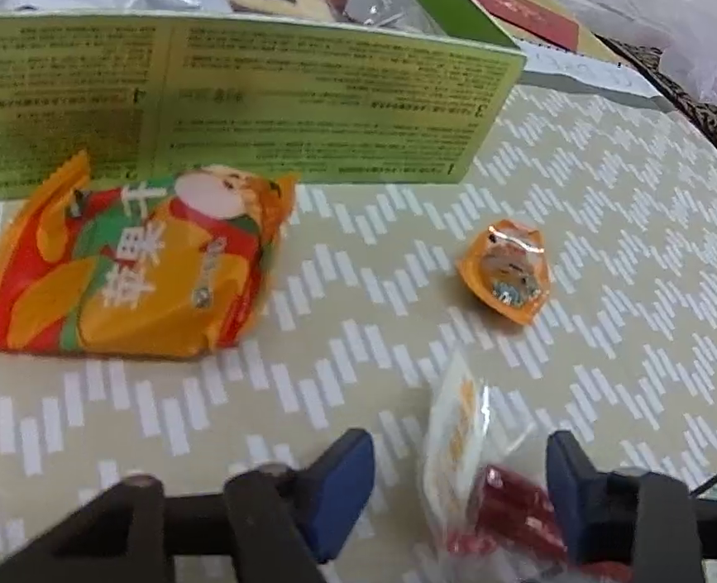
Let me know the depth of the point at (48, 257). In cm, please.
It's roughly 17.6 cm from the lens.
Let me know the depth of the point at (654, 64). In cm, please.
It's roughly 82.7 cm from the lens.
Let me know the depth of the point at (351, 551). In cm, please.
It's roughly 15.1 cm from the lens.
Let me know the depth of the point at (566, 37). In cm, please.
It's roughly 48.9 cm from the lens.
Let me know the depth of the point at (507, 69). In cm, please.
It's roughly 22.9 cm from the lens.
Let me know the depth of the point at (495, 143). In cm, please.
It's roughly 31.6 cm from the lens.
